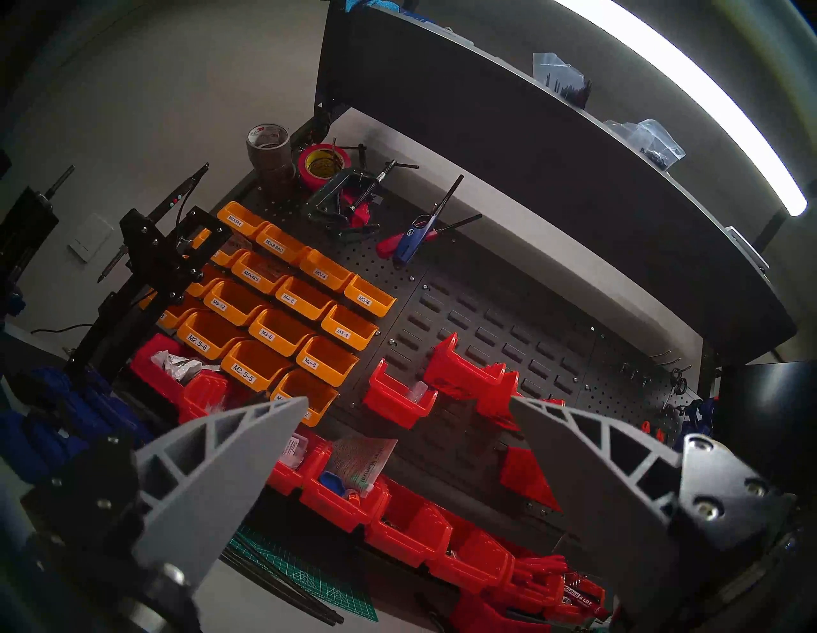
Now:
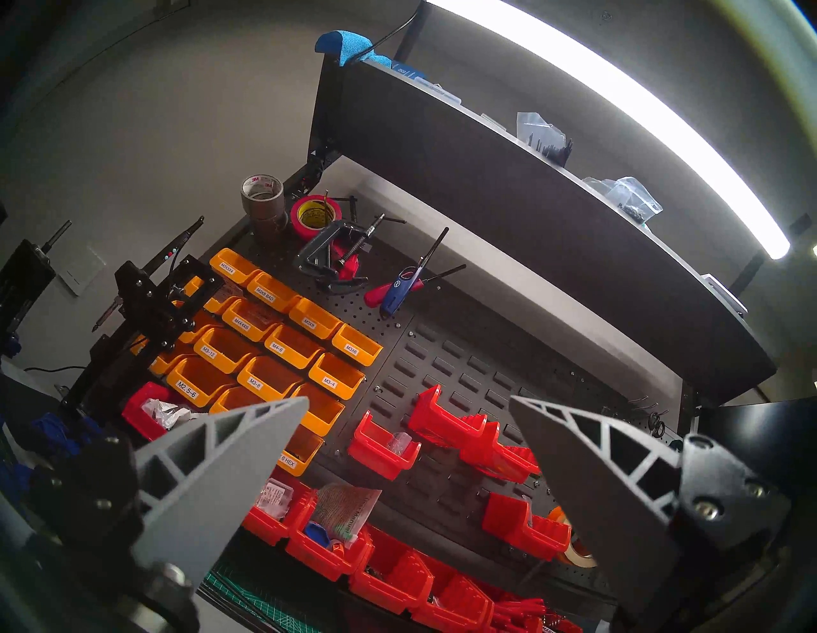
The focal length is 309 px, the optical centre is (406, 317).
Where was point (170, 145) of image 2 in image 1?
[174, 108]
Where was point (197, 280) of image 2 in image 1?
[205, 232]
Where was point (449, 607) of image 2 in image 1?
[468, 561]
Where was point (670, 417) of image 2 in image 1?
[692, 376]
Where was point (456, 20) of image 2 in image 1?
out of view
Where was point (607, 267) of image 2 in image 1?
[629, 217]
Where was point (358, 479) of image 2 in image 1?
[373, 430]
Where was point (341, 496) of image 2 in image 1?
[356, 447]
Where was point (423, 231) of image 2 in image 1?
[435, 184]
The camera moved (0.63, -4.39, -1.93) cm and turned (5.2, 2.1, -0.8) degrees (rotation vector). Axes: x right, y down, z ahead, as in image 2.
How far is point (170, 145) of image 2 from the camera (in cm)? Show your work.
Match in image 1: (174, 108)
Lens distortion: too large to triangulate
Depth by eye ≈ 92.2 cm
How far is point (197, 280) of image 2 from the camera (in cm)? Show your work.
Match in image 1: (205, 232)
Lens distortion: too large to triangulate
Depth by eye ≈ 58.3 cm
